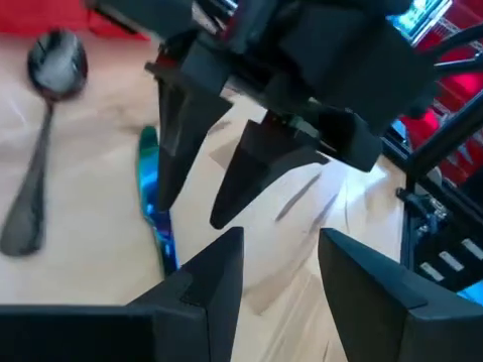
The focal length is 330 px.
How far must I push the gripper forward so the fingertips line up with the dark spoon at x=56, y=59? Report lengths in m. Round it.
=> 0.18 m
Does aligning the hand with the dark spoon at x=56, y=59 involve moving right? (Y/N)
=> N
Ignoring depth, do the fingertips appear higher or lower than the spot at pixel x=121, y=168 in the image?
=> lower
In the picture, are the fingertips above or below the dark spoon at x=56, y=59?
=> below
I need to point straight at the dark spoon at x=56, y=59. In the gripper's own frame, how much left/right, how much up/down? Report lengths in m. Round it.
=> 0.16 m to the left; 0.06 m up
